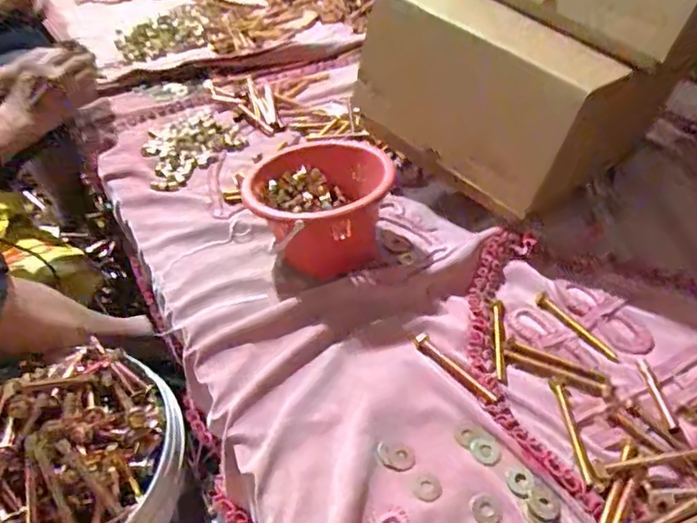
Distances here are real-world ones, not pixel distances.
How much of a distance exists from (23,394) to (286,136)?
533mm

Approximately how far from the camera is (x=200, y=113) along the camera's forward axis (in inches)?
37.21

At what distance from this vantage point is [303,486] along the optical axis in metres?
0.494

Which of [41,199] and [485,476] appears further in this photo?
[41,199]

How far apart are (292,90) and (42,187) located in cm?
80.5

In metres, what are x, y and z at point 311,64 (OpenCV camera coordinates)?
(-0.071, -0.375, 1.055)

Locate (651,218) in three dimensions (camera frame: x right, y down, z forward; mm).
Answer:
(379, -54, 694)

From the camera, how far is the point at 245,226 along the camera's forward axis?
0.737 meters

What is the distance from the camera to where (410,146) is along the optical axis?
85.2 cm

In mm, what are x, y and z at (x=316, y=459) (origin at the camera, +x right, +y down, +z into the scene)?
(-30, 181, 508)

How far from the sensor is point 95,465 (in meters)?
0.602

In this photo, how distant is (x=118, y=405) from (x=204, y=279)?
0.599 feet

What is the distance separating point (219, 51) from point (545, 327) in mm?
866

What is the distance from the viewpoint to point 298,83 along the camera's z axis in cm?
106.3

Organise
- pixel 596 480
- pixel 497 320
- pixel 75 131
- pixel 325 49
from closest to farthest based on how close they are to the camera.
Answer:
pixel 596 480
pixel 497 320
pixel 75 131
pixel 325 49

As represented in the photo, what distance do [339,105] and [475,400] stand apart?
573mm

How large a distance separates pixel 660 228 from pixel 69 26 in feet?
4.855

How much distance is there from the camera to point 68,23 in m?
1.454

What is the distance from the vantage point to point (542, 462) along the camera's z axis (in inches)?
19.53

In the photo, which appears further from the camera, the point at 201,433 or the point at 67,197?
the point at 67,197

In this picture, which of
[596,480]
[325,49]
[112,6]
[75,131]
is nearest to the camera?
[596,480]

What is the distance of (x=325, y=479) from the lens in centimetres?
49.6

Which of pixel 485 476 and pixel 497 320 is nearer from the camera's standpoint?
pixel 485 476
